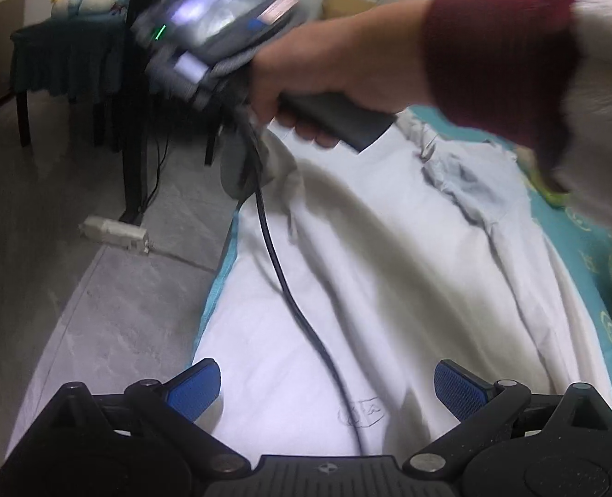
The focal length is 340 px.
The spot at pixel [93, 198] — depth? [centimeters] 79.9 cm
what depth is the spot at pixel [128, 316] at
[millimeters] 607 mm
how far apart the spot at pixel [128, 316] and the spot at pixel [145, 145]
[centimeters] 38.9 cm
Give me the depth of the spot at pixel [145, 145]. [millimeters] 716 mm
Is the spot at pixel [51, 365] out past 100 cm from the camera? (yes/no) No
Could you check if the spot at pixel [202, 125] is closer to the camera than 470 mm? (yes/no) No
